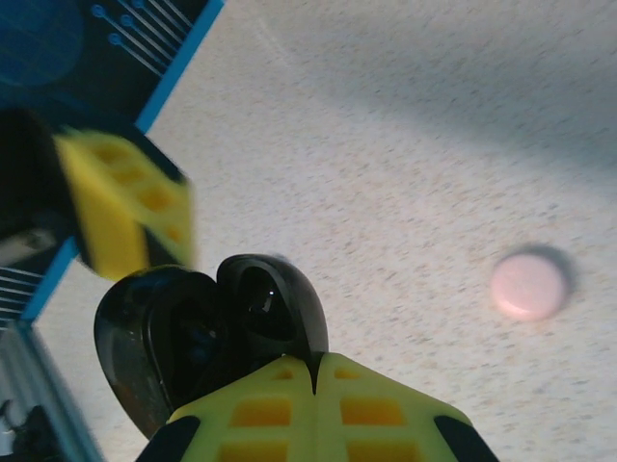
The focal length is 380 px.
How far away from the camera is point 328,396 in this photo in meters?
0.07

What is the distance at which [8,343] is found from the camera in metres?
0.65

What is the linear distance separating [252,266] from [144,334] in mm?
26

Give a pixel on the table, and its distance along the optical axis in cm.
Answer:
(405, 115), 38.3 cm

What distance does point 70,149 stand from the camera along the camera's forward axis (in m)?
0.12

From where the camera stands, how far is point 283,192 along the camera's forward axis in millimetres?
434

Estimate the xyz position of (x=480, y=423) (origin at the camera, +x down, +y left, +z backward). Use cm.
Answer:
(13.3, -12.0, -26.3)

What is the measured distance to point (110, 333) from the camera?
8.0 centimetres

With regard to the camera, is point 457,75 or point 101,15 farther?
point 101,15

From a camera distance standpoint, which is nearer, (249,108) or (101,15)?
(249,108)

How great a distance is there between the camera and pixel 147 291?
3.09 inches

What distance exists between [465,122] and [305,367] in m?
0.33

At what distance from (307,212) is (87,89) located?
1.581 feet

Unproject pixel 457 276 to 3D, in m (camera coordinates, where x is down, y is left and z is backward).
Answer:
(0.034, -0.119, -0.304)

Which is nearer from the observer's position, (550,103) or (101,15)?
(550,103)

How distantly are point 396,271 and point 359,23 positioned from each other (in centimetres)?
32.3

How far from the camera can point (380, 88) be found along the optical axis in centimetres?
41.2

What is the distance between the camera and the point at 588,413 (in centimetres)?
23.6

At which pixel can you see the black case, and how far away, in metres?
(207,337), 0.085 metres
